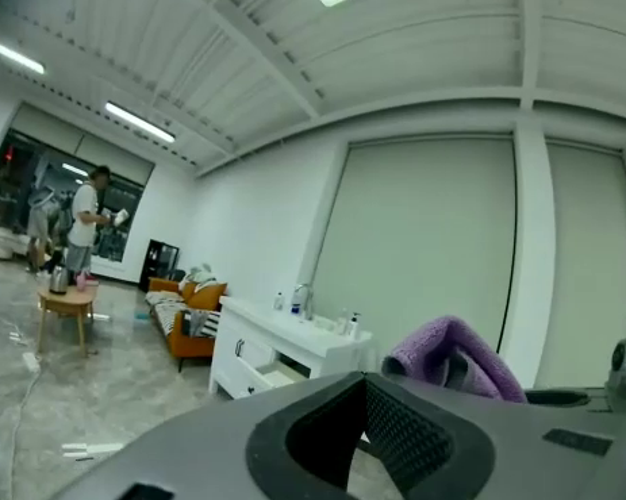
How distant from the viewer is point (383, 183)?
1.693 meters

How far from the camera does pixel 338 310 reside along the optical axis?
1.592m

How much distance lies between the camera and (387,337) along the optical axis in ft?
4.206

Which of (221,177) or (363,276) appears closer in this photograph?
(363,276)

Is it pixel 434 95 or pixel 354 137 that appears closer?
pixel 434 95

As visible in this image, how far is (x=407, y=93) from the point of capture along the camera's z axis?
4.614 feet

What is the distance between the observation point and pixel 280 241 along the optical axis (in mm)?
2018

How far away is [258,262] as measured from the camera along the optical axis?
2.135 metres

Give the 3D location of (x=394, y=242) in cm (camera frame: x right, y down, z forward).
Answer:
(61.1, -6.6, 146.7)

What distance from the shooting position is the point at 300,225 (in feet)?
6.261

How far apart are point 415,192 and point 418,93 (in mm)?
859

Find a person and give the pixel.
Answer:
(87,220)

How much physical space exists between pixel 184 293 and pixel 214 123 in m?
2.432

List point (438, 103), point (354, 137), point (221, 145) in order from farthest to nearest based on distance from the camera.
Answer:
point (221, 145), point (354, 137), point (438, 103)

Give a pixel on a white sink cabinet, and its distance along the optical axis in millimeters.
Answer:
[279,342], 1049 millimeters

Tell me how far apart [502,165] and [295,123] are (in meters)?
2.226

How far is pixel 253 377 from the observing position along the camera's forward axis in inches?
32.34

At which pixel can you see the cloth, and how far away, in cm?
(457,349), 10.0 cm

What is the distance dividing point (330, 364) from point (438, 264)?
966mm

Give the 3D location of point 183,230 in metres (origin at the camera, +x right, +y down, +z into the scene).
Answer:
(-2.761, -0.450, 4.206)
